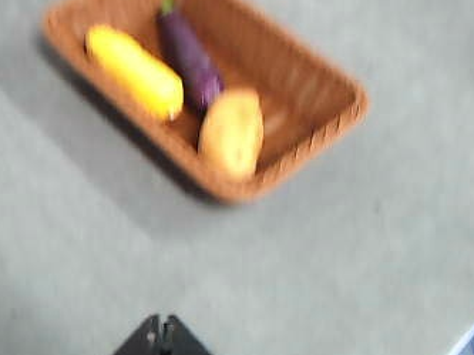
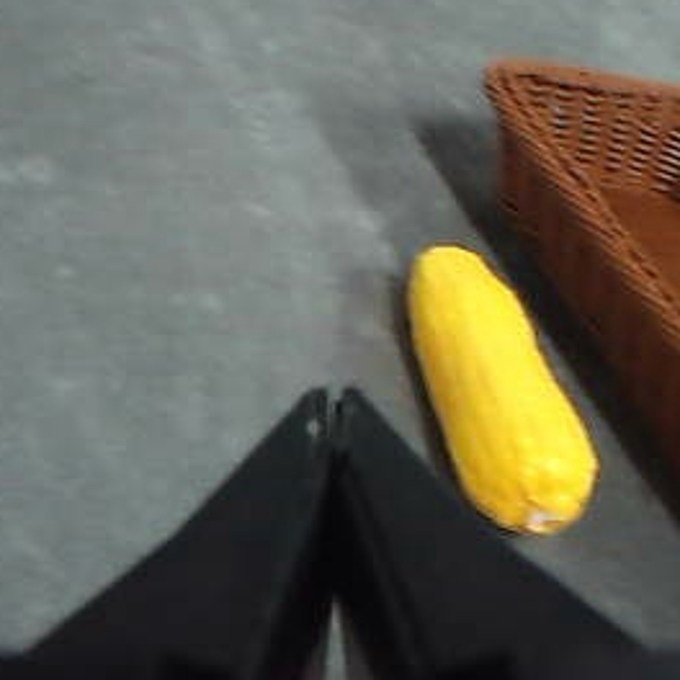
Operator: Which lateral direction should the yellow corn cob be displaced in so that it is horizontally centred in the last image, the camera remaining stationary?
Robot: left
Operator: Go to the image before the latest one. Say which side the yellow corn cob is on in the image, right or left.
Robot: left
